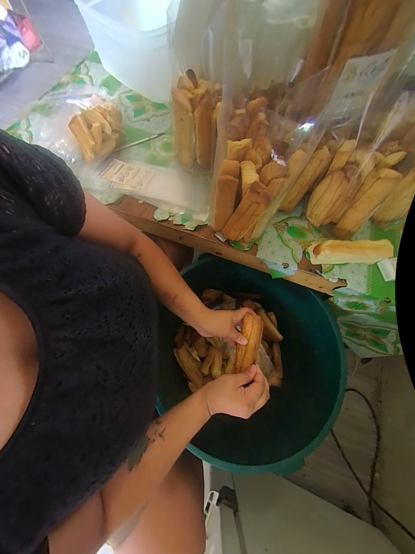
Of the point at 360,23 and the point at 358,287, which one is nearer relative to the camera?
the point at 360,23

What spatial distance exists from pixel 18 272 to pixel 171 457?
315 millimetres

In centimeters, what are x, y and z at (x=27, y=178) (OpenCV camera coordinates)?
(-15.5, -8.5, 16.0)

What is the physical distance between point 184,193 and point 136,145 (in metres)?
0.220

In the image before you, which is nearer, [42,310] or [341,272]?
[42,310]

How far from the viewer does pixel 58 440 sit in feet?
0.440

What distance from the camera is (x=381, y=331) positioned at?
0.506 metres

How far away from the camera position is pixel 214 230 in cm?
40.7

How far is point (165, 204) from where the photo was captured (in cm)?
43.6

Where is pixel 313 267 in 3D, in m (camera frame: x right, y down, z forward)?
(0.223, -0.020, 0.392)

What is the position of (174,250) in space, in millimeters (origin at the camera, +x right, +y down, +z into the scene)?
(-96, -76, 545)

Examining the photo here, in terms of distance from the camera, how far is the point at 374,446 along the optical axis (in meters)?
0.759

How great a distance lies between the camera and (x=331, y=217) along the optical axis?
0.385m

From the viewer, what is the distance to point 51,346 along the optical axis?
0.142 m

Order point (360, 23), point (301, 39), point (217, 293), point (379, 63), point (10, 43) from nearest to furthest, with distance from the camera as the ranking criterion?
1. point (360, 23)
2. point (379, 63)
3. point (301, 39)
4. point (217, 293)
5. point (10, 43)

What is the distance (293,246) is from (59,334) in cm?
41.3

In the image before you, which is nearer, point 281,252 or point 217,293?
point 281,252

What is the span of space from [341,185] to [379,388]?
3.253ft

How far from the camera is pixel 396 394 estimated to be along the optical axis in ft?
2.578

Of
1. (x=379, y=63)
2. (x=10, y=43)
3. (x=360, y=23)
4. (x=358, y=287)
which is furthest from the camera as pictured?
(x=10, y=43)

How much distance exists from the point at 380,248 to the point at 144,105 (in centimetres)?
73.3

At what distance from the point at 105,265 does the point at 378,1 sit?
41.9 cm

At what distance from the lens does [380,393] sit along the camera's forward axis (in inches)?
32.50
